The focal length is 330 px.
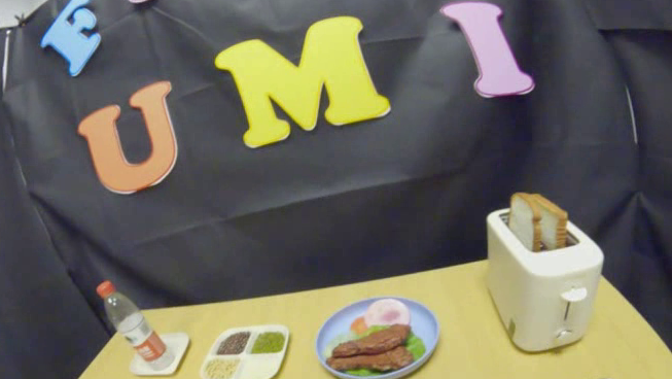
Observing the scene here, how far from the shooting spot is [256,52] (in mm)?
719

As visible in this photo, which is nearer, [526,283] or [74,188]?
[526,283]

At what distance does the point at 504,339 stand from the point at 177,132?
857 mm

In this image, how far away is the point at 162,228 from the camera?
797 mm

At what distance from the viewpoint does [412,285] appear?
632mm

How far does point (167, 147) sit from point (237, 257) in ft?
1.24

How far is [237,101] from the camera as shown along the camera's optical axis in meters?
0.74

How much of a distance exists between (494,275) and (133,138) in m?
0.91

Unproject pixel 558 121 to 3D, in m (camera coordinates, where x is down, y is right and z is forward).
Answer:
(-0.240, 0.573, 0.702)

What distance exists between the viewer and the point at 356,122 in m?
0.75

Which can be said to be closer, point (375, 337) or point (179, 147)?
point (375, 337)

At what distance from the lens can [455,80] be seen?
708 millimetres

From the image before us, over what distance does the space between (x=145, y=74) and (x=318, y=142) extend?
0.52 metres

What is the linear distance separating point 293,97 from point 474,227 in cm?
56.2

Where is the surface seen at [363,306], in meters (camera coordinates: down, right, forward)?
(0.237, 0.052, 0.559)

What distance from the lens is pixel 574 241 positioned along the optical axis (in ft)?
1.24

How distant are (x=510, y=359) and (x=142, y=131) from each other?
968 millimetres

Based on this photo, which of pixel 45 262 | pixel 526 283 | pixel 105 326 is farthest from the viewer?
pixel 105 326

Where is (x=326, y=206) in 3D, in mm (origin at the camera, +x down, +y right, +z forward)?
(45, -22, 784)

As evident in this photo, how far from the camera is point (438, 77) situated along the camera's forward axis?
28.01 inches

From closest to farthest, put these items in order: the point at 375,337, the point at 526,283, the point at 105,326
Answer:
1. the point at 526,283
2. the point at 375,337
3. the point at 105,326

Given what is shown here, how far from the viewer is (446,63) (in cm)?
70.1

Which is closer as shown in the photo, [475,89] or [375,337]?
[375,337]
